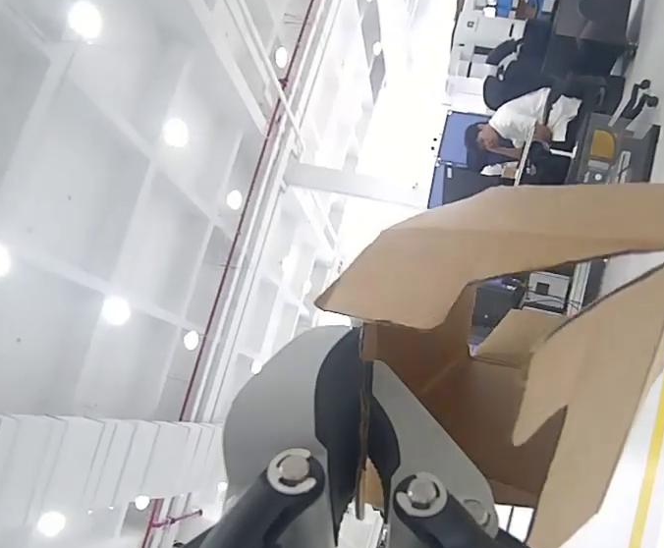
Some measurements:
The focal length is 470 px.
What's the camera's distance to the spot at <531, 48>? In m, please. Roughly is fine.
Answer:
4.2 metres.
what depth is the spot at <658, 15> at
In m, please. Roughly is fine.
Answer:
3.4 metres.
I'd like the distance from the camera to the spot at <640, 94>. In m, please. Roughly is fine.
Answer:
3.1 metres.
